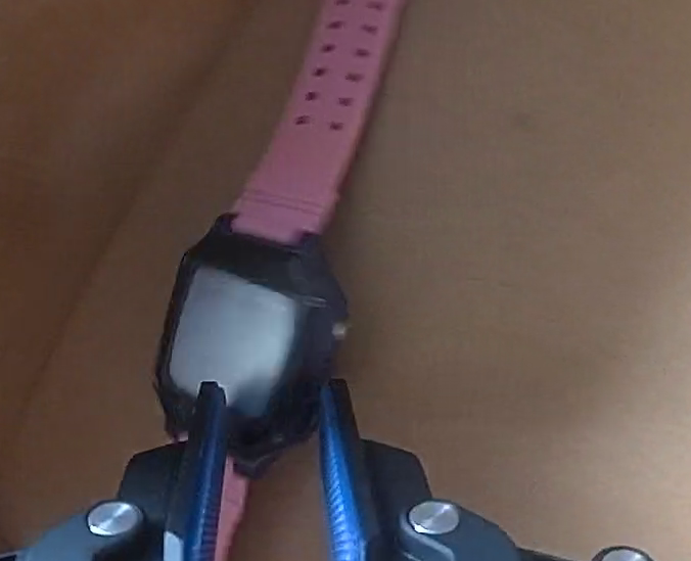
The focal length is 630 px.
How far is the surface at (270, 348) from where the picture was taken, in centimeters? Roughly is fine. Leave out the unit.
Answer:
11
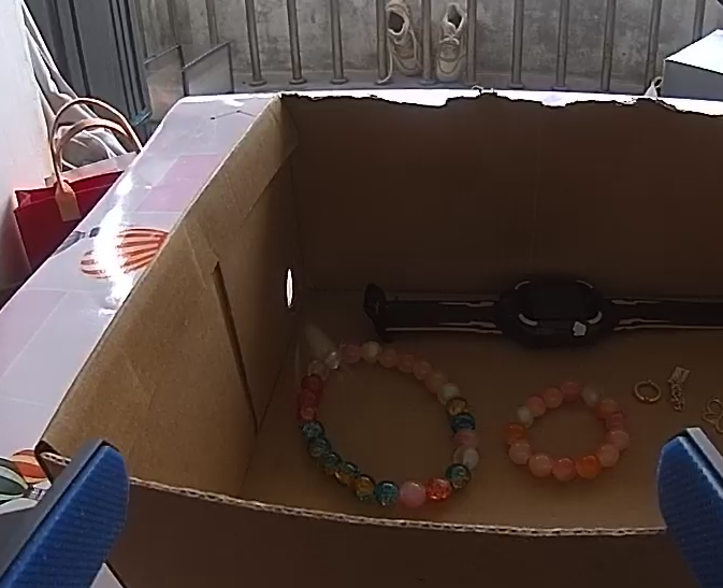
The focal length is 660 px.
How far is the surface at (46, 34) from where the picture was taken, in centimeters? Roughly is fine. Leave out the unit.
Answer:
116
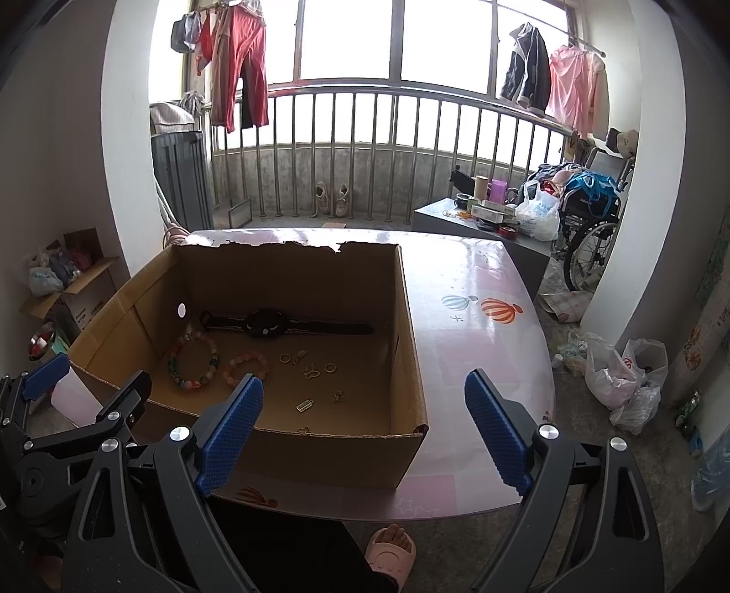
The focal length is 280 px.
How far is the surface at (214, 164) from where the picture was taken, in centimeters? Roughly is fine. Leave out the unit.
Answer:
188
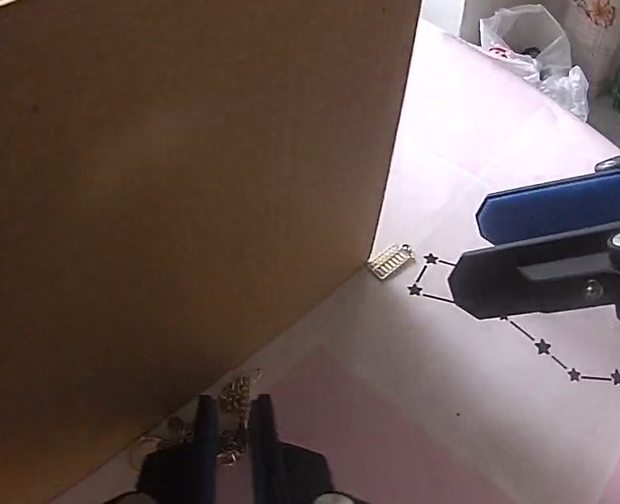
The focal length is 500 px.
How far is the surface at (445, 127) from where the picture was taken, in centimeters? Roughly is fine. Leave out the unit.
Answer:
22
